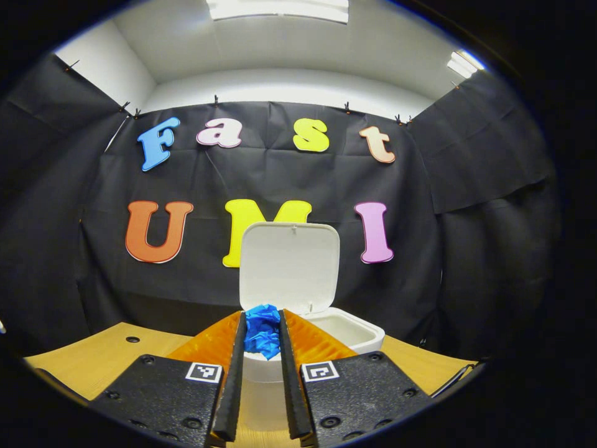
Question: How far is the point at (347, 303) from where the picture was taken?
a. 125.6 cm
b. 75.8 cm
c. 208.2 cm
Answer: b.

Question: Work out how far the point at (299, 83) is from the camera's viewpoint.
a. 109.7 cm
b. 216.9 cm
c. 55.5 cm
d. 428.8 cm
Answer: a.

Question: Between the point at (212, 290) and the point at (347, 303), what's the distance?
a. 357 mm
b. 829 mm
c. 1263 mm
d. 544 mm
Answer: d.

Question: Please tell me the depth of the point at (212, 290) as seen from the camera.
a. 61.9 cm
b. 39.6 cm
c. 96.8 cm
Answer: a.

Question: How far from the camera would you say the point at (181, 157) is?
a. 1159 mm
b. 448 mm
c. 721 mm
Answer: c.

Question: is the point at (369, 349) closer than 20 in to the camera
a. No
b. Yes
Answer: b.

